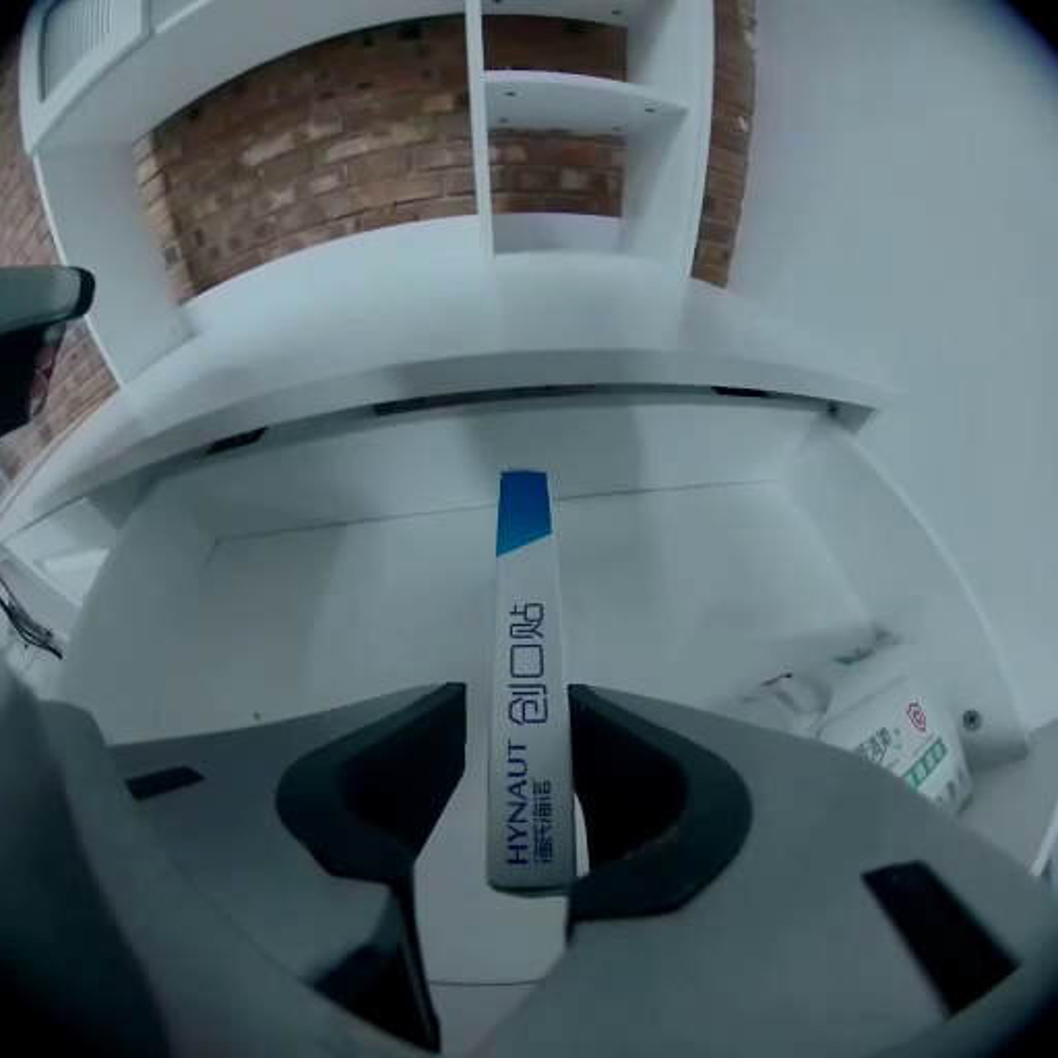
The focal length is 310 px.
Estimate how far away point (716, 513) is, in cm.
20.6
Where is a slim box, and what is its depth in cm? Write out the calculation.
Pixel: (532, 695)
Opposite edges: (492, 682), (565, 682)
Span in the image = 565 - 492 = 73 px
True span: about 2.1 cm
Distance = focal length * true span / span in the image = 310 * 2.1 / 73 = 8.9 cm
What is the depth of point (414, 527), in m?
0.21
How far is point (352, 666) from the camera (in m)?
0.16
